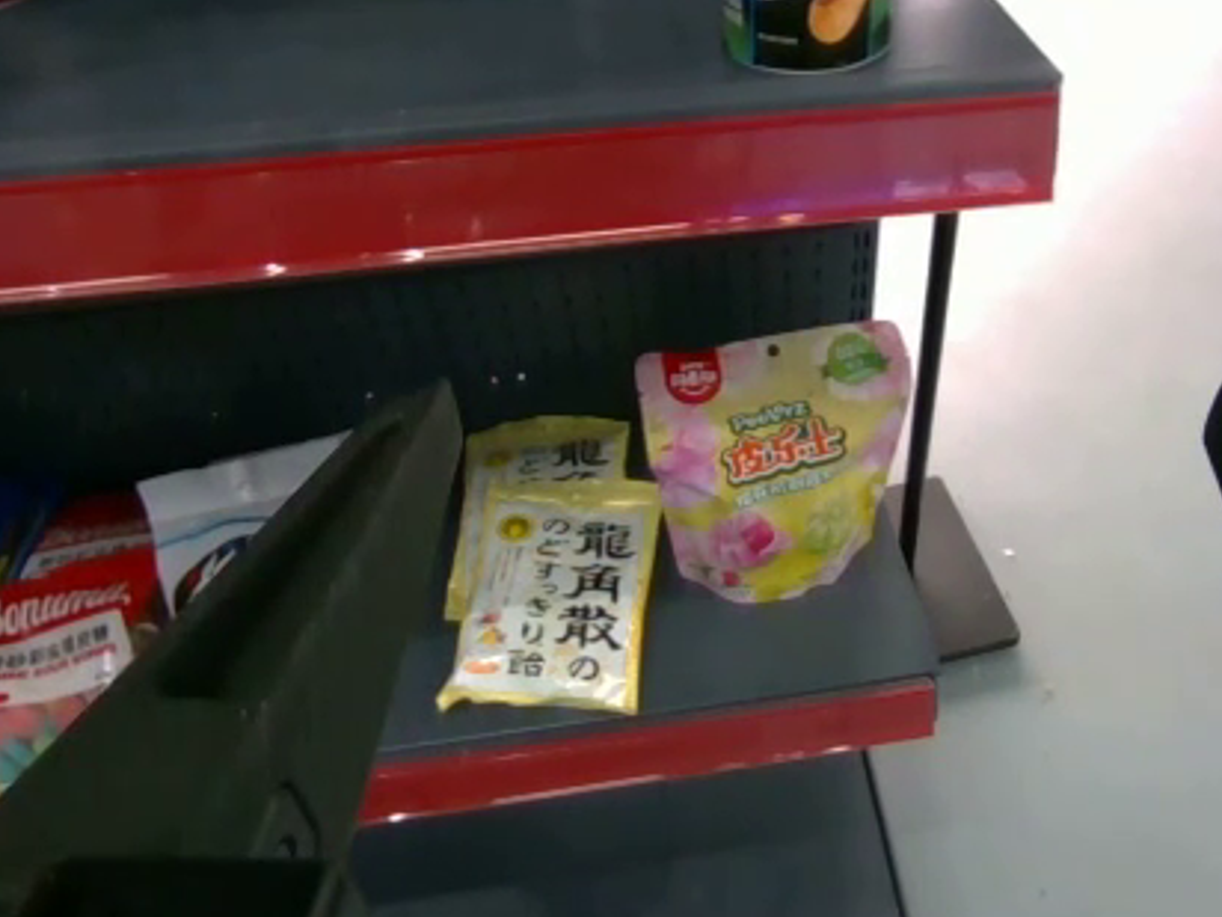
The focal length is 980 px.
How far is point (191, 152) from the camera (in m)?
0.329
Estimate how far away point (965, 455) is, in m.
1.519
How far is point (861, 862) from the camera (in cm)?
99.4
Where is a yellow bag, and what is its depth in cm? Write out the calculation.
Location: (550, 651)
Endpoints: (478, 588), (646, 609)
Apparent size = √((646 - 478)² + (609 - 588)²) = 169 px
Physical size ≈ 12.1 cm
Distance = focal length × physical size / apparent size = 980 × 12.1 / 169 = 70.2 cm
